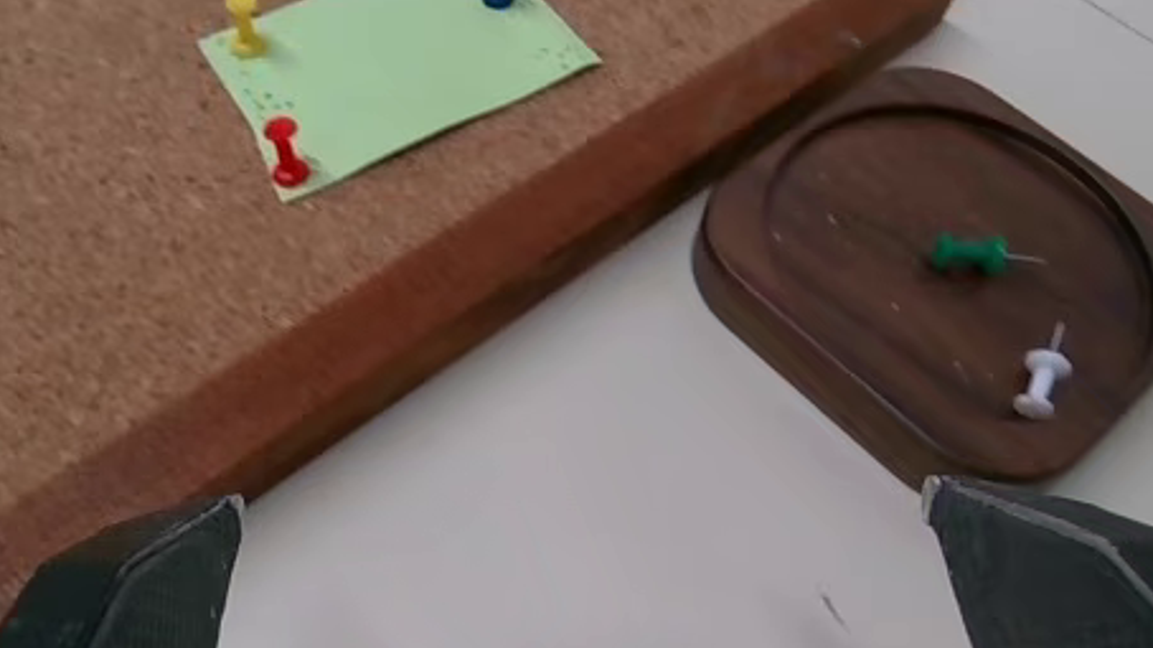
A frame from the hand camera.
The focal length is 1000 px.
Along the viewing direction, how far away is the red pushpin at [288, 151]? 0.20 meters
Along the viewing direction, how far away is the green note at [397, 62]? 0.22 meters
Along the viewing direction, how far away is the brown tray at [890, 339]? 0.20 meters
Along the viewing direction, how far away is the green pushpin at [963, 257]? 0.20 meters
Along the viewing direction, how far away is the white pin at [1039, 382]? 0.19 meters
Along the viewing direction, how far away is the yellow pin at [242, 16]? 0.21 meters
